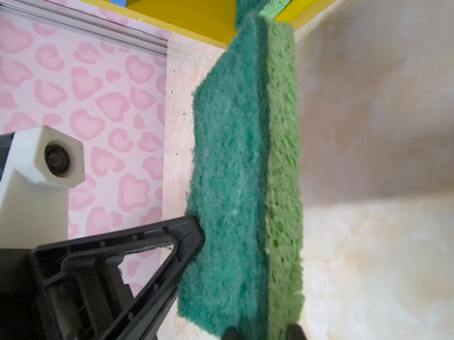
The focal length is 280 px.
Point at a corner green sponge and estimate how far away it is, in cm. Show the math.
Pixel: (242, 280)
Edges: (238, 331), (262, 17)
Span in pixels = sqrt((262 - 238)^2 + (331 - 17)^2) = 315 px
Physical span: about 10.4 cm
Distance = focal length * physical span / span in pixels = 280 * 10.4 / 315 = 9.2 cm
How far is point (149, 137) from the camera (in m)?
0.75
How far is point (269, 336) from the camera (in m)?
0.08
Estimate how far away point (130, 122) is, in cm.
73.2
